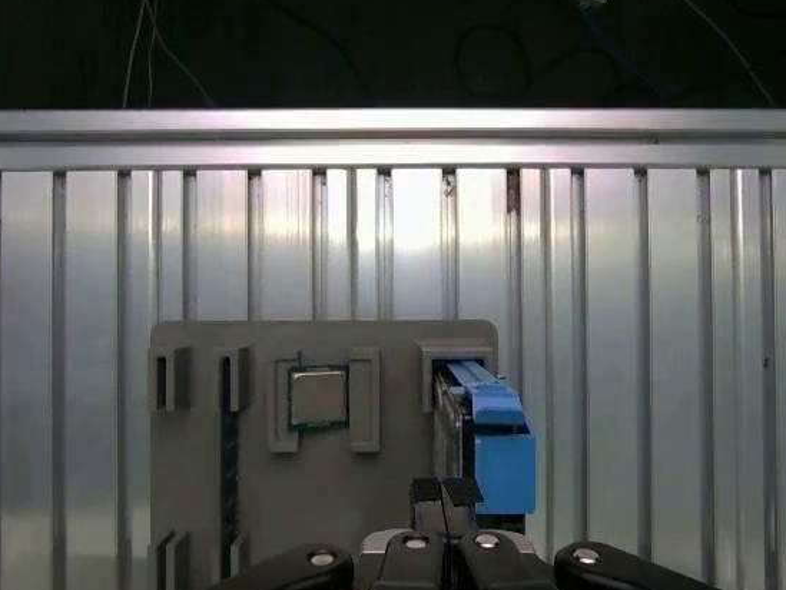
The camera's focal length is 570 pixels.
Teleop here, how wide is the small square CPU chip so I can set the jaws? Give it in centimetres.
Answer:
The small square CPU chip is roughly 3.1 centimetres across.
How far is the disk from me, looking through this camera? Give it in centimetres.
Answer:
The camera sees the disk at a depth of 19.2 centimetres.
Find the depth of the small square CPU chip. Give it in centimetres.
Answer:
The camera depth at the small square CPU chip is 32.9 centimetres.
